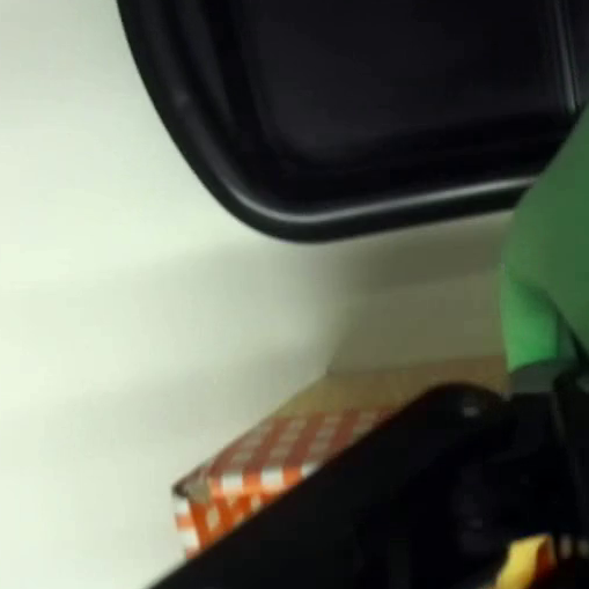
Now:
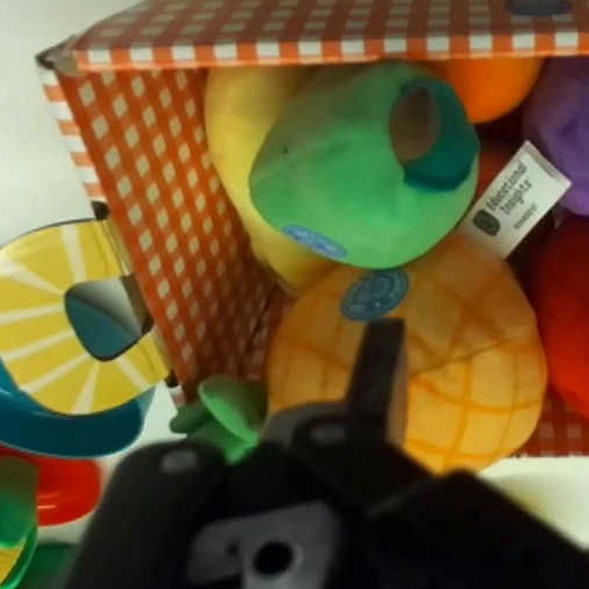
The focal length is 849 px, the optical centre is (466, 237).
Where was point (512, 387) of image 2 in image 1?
out of view
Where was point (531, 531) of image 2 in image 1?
on the gripper
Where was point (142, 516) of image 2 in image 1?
on the gripper
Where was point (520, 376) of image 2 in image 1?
out of view
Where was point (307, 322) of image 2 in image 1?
out of view
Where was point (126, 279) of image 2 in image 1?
out of view
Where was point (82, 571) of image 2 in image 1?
on the gripper
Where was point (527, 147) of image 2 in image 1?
out of view
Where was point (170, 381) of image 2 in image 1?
out of view
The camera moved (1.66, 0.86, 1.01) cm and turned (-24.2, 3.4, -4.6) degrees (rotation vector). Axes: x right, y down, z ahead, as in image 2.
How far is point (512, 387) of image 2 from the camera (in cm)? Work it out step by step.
In image 1: out of view, so can't triangulate
Depth by eye ≈ 27.0 cm
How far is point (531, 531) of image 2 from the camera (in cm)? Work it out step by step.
In image 1: it moves with the camera, so can't triangulate
Depth by eye ≈ 8.9 cm
